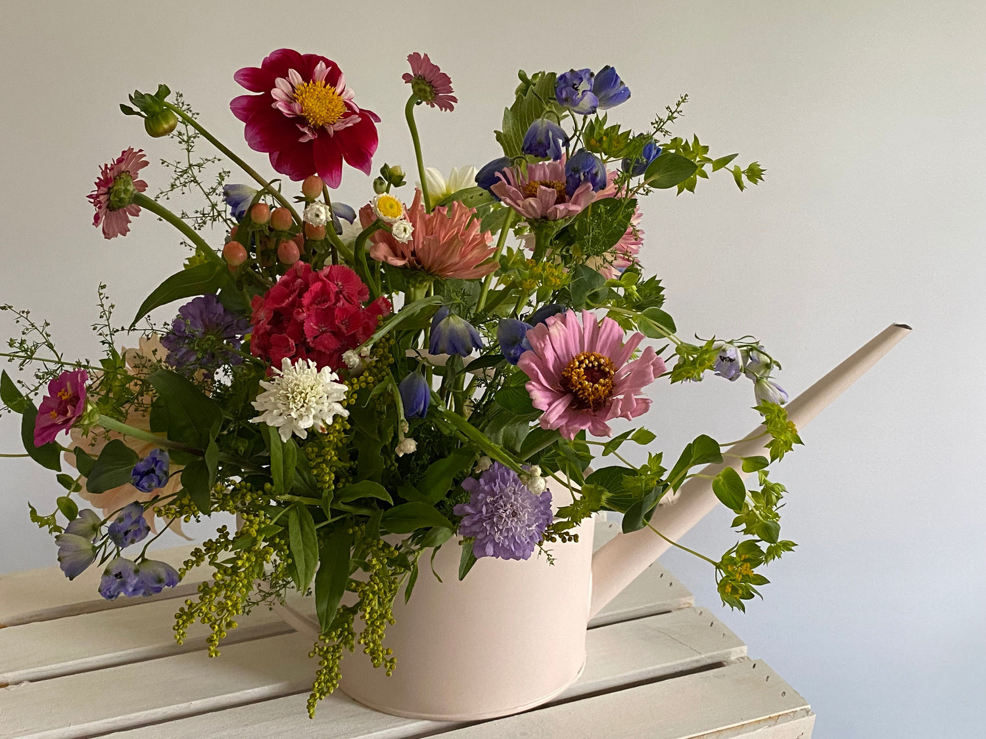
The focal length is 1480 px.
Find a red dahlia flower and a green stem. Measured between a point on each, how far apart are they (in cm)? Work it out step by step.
Red dahlia flower: pixel (305, 117), depth: about 73.7 cm
Green stem: pixel (234, 159), depth: about 73.9 cm
Difference in the image plane: about 4.1 cm
Depth difference = 73.9 - 73.7 = 0.2 cm
Total distance = sqrt(difference in the image plane^2 + depth difference^2) = sqrt(4.1^2 + 0.2^2) = 4.1 cm
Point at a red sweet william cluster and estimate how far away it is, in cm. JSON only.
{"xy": [315, 315], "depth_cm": 68.5}
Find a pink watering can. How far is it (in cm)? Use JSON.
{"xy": [534, 600], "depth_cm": 83.4}
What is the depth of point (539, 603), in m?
0.836
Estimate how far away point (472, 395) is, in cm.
79.8
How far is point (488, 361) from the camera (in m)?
0.748
